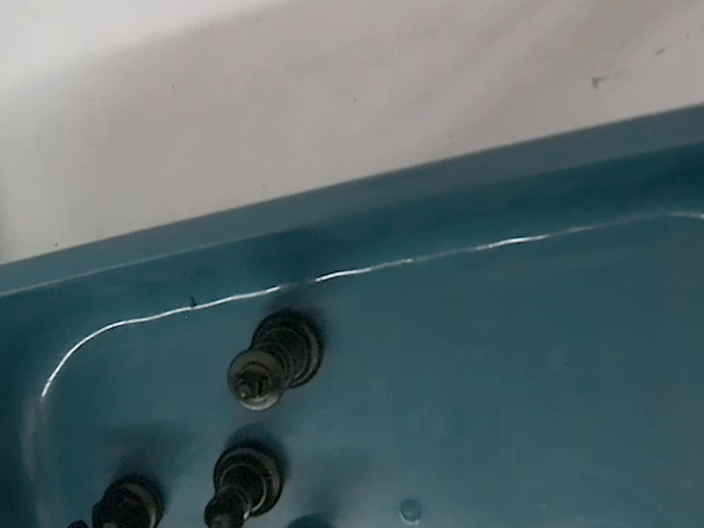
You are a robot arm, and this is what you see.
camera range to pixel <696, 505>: 180 mm
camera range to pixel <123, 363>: 191 mm
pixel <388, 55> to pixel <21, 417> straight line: 140 mm
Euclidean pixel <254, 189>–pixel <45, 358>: 75 mm
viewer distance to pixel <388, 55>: 182 mm
